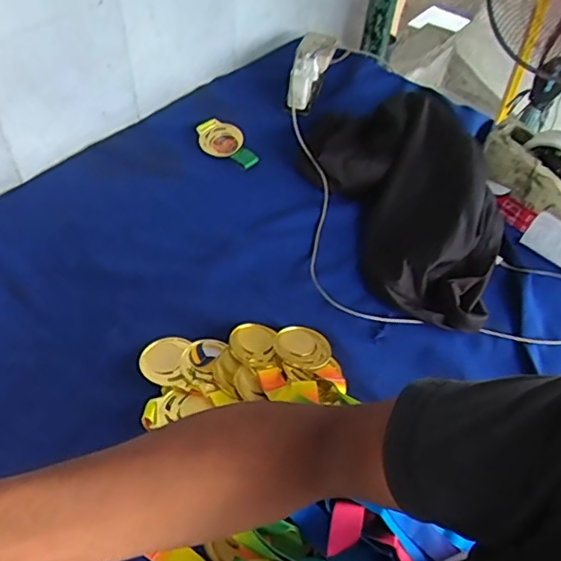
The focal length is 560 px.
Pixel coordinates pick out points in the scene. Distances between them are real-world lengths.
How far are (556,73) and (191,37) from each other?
2.309 feet

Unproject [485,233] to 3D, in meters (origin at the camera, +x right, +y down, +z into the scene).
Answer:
(0.249, -0.058, 0.675)

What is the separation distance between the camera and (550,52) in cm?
106.7

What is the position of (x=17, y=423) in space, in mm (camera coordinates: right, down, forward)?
(-256, 140, 542)

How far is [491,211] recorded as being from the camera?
0.683 m

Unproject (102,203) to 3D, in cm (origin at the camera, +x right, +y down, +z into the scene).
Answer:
(-23.6, -10.3, 73.9)

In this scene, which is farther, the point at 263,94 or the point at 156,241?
the point at 263,94

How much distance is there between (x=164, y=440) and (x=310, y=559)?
8.61 inches

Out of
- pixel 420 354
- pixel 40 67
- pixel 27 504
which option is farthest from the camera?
pixel 40 67

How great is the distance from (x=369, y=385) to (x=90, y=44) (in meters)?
0.555

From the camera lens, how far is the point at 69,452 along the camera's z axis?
1.710 feet

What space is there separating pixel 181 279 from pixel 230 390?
164 millimetres

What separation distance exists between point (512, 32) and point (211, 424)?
0.946 m

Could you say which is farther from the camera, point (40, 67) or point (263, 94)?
point (263, 94)

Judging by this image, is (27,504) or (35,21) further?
(35,21)

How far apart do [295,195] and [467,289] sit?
10.10 inches

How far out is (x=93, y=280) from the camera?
25.72 inches

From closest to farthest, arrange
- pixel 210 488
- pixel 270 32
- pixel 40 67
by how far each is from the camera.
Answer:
pixel 210 488 → pixel 40 67 → pixel 270 32

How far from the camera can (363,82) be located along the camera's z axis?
2.864 ft

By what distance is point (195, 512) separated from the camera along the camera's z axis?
0.324 meters

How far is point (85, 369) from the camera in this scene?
1.904 ft

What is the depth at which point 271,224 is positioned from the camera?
0.715 m

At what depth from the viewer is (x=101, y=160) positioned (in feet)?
2.632
